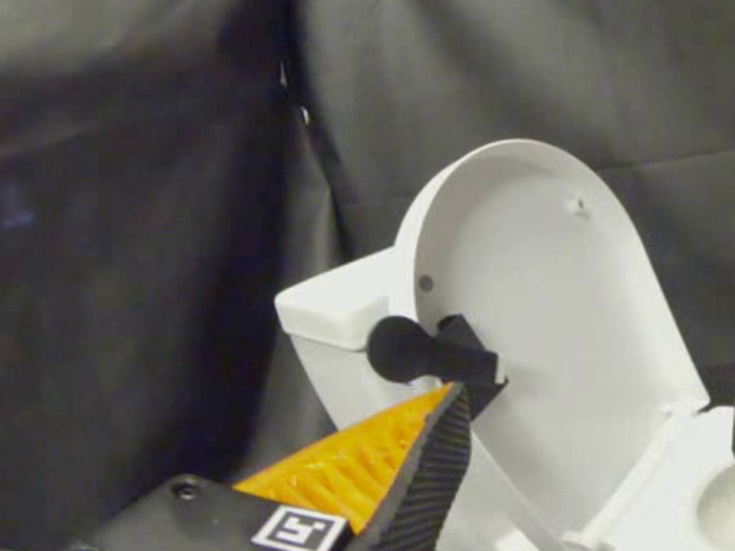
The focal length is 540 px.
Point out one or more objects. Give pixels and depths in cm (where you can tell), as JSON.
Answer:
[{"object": "toilet lid", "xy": [550, 313]}, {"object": "tank", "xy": [336, 321], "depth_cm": 37.6}]

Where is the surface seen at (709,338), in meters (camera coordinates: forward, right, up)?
(0.670, 0.482, -0.123)

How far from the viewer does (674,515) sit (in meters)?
0.380

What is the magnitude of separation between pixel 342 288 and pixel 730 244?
543 mm

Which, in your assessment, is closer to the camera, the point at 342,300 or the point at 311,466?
the point at 311,466

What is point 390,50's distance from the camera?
755 millimetres

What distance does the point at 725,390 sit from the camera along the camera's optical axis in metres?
0.681

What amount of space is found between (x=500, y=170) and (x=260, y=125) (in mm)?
415

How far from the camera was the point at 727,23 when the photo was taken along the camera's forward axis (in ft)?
1.654

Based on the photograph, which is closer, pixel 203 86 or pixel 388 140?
pixel 203 86

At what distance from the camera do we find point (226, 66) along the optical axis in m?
0.650

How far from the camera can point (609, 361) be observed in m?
0.503

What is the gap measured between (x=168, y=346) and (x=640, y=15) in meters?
0.758

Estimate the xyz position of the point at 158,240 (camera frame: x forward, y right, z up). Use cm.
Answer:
(58.7, -24.6, 3.1)

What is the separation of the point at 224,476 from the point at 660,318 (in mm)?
574

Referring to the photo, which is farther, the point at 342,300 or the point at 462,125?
the point at 462,125

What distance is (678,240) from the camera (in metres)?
0.650

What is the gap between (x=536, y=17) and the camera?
0.639m
